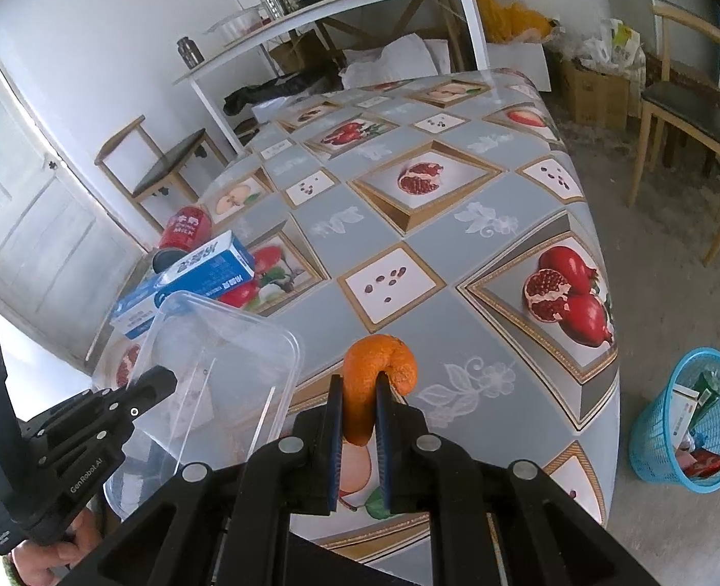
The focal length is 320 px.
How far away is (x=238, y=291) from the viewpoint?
0.312 metres

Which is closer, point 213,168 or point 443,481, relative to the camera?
point 443,481

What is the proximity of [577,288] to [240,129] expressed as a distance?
2.121 metres

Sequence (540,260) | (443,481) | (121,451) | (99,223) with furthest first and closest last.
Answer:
(99,223), (540,260), (121,451), (443,481)

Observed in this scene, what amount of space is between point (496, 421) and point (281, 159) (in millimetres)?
491

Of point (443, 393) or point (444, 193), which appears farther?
point (444, 193)

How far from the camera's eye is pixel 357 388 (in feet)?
0.361

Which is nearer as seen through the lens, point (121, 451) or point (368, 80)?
point (121, 451)

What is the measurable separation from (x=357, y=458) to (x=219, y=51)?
1.324m

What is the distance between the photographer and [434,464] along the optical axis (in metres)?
0.068

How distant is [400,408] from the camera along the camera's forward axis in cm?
9.4

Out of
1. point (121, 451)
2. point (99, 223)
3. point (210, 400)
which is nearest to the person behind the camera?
point (121, 451)

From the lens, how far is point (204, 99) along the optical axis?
3.533 feet

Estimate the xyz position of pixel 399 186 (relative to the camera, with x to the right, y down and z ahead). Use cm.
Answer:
(4.3, -11.5, 32.7)

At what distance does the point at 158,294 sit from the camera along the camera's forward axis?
0.295 meters

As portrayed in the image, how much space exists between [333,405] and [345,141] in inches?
17.49

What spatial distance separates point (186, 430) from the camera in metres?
0.229

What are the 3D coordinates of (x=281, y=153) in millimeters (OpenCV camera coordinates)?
(-137, -248, 507)

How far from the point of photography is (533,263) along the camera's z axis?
210 millimetres

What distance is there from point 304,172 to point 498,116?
289 millimetres

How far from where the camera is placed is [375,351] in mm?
119

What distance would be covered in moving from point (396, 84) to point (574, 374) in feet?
2.204

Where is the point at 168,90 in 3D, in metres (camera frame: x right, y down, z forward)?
(-1.135, -1.231, 1.337)
